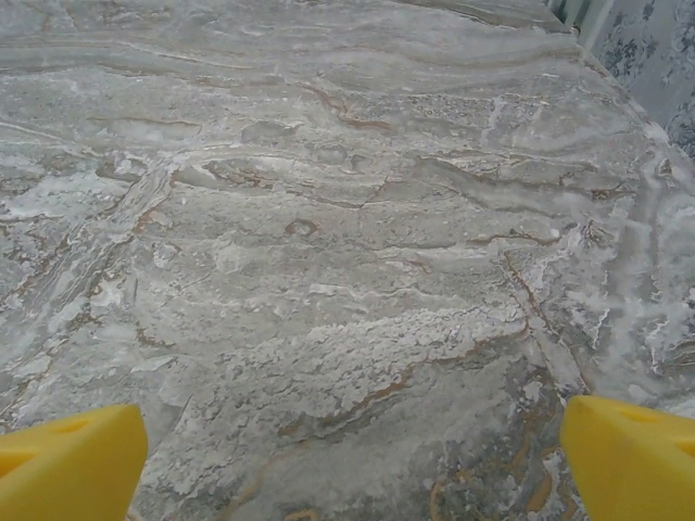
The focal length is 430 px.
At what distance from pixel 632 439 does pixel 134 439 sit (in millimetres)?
97

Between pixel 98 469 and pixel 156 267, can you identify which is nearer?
pixel 98 469

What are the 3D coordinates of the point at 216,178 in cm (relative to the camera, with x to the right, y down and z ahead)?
(-6.9, -4.3, 22.1)

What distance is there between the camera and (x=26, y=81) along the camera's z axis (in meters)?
0.268

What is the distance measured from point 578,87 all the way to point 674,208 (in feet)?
0.390

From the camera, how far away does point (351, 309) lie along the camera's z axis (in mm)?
177

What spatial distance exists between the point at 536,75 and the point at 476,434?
0.867ft

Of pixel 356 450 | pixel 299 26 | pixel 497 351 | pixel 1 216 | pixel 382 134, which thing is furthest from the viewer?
pixel 299 26

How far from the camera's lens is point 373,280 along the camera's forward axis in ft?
0.610

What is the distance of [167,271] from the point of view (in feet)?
0.604

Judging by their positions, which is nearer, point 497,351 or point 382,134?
point 497,351

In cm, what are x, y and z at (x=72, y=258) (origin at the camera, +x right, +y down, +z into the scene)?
(-12.2, -0.1, 18.6)

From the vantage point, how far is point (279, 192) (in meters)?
0.217

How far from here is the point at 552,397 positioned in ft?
0.516

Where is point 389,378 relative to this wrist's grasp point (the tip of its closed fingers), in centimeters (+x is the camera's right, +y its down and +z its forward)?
(1.4, 0.9, 6.6)

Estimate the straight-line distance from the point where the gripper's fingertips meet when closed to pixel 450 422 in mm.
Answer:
70

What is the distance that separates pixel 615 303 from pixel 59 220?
25.7cm

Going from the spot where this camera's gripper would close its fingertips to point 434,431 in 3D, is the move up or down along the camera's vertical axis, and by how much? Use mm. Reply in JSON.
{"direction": "down", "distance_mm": 24}

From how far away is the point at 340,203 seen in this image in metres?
0.214

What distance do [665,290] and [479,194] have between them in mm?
94

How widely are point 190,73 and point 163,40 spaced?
5.4 cm

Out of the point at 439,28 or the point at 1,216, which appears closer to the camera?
the point at 1,216

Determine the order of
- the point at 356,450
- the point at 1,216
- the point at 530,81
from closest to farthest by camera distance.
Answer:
the point at 356,450 < the point at 1,216 < the point at 530,81

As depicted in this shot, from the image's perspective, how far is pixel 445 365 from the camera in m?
0.163

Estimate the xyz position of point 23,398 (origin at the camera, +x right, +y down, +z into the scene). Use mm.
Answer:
(-115, 49, 148)

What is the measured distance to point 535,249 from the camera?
201 mm

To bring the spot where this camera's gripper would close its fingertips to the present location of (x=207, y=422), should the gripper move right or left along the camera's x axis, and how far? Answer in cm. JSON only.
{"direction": "left", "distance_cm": 5.0}
